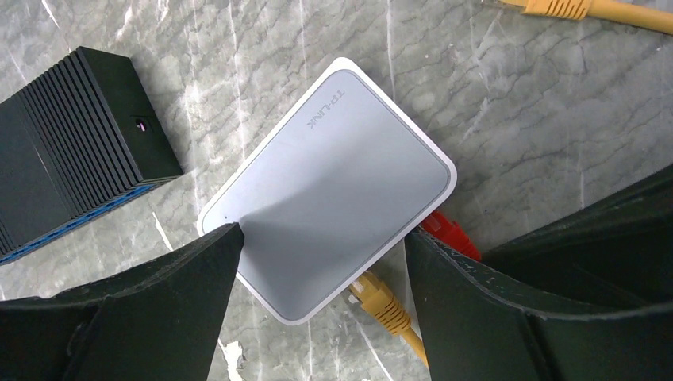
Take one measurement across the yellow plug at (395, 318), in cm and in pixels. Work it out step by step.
Physical size ≈ 1.2 cm
Opposite edges: (385, 327), (405, 310)
Size in the image = √((405 − 385)² + (327 − 310)²) = 26 px
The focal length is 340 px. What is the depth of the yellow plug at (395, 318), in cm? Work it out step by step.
Distance from the camera = focal length × physical size / size in the image = 340 × 1.2 / 26 = 15.7 cm
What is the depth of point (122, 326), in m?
0.07
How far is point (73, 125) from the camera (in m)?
0.16
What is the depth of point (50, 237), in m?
0.19
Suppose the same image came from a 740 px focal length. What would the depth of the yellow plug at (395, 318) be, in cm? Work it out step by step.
Distance from the camera = focal length × physical size / size in the image = 740 × 1.2 / 26 = 34.2 cm
